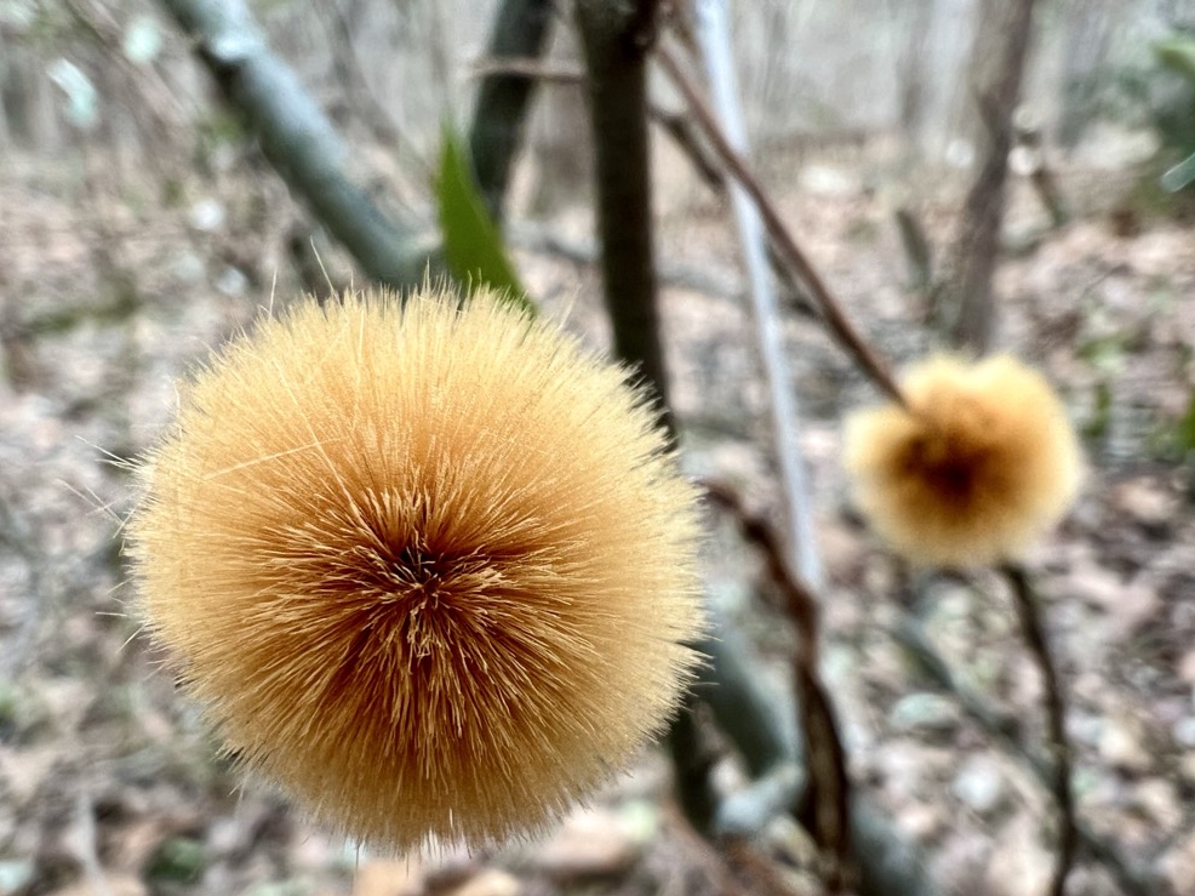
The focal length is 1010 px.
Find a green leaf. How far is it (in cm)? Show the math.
Location: (472, 228)
Edge pixels: (444, 127), (529, 310)
Size in pixels = sqrt((529 - 444)**2 + (310 - 127)**2) = 202 px
Actual size ~ 2.2 cm
Depth = focal length * actual size / size in pixels = 1010 * 2.2 / 202 = 11.0 cm
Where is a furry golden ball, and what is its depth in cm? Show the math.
Location: (422, 565)
Edge pixels: (187, 386), (646, 737)
Size in pixels = sqrt((646 - 187)**2 + (737 - 386)**2) = 578 px
Actual size ~ 5.0 cm
Depth = focal length * actual size / size in pixels = 1010 * 5.0 / 578 = 8.7 cm
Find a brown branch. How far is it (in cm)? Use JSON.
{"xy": [1055, 743], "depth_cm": 18.3}
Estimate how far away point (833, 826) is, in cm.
15.3
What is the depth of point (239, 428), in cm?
8.6
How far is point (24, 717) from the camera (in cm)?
26.6
